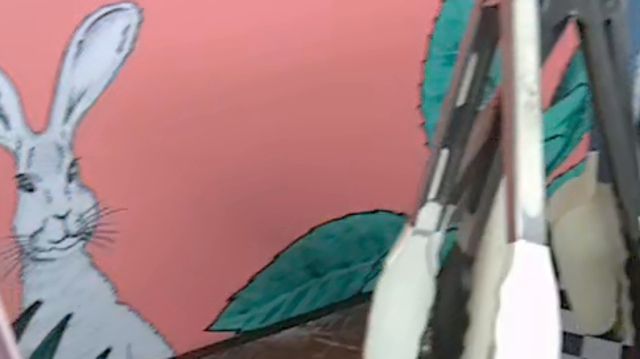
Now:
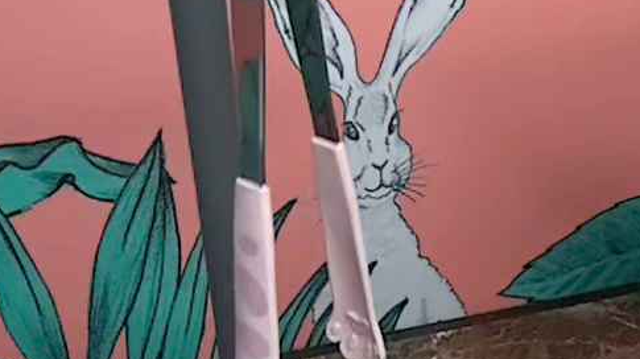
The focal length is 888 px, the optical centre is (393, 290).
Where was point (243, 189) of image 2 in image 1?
out of view
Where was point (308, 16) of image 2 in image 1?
out of view
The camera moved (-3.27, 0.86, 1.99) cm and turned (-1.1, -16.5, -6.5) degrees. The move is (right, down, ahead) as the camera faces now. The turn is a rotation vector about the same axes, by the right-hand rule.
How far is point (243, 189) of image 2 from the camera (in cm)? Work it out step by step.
In image 1: out of view, so can't triangulate
Depth by eye ≈ 29.4 cm
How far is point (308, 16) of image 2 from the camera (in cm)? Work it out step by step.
In image 1: out of view, so can't triangulate
Depth by eye ≈ 28.8 cm
